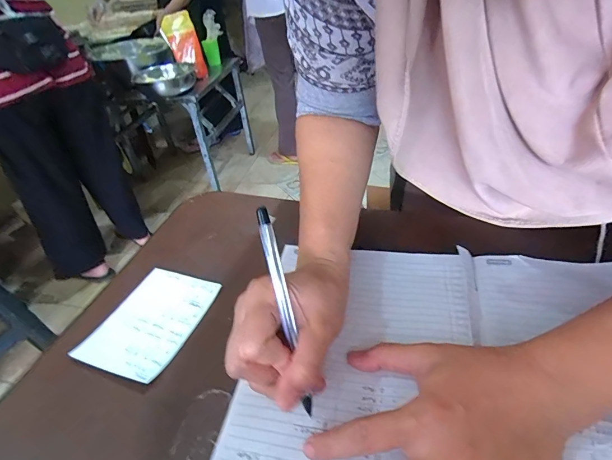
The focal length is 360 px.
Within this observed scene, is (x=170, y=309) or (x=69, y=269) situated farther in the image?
(x=69, y=269)

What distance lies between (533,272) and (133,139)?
2308mm

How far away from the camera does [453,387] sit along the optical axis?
20.9 centimetres

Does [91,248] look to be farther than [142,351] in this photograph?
Yes

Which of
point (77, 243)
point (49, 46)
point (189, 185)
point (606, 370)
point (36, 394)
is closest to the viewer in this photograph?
point (606, 370)

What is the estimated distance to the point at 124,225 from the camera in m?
1.859

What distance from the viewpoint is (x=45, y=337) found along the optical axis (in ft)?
3.881

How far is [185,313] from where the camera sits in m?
0.317

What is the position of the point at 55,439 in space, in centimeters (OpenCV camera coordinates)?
(-17.1, 14.3, 24.5)

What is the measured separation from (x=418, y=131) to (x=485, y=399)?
0.525 feet

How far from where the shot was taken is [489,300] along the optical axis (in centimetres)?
29.5

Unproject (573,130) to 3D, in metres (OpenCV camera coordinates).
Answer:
(0.134, -0.050, 0.180)

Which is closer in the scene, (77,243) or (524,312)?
(524,312)

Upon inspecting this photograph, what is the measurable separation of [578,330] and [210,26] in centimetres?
186.7

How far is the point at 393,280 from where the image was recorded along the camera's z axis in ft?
1.057

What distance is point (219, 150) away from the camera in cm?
209.6

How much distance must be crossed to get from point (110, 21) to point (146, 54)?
84.6 centimetres

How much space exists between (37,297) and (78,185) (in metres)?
0.477

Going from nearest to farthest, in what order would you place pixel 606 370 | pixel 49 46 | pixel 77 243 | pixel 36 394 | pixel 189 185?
pixel 606 370 < pixel 36 394 < pixel 49 46 < pixel 77 243 < pixel 189 185

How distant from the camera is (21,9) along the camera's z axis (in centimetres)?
101.9

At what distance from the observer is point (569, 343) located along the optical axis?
0.209m

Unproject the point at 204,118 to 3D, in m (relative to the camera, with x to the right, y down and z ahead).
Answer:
(-0.456, -0.499, 1.609)

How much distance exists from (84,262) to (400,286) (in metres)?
1.807
